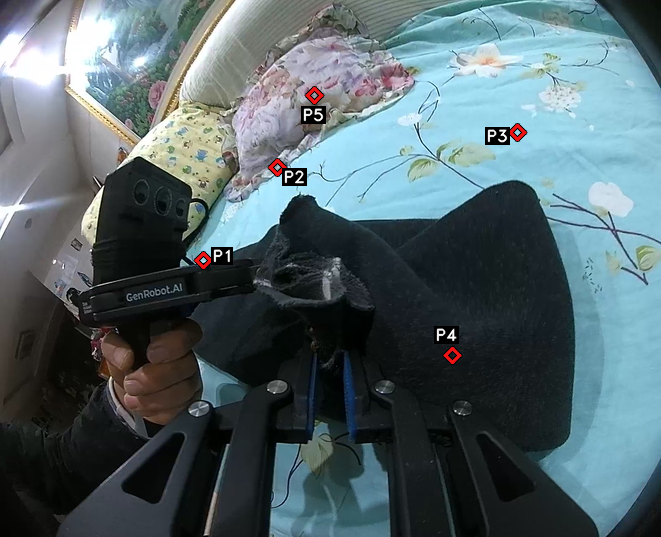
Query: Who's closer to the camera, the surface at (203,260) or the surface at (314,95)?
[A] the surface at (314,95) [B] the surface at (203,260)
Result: A
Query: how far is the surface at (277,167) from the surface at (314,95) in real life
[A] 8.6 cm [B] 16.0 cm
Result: B
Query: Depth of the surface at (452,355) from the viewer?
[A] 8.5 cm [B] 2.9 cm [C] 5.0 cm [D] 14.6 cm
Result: A
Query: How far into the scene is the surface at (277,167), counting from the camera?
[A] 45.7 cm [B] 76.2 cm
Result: A
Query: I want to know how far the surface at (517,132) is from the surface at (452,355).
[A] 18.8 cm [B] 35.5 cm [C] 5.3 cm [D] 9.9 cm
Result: A
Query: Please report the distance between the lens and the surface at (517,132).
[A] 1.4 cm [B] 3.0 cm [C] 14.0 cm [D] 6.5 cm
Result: C
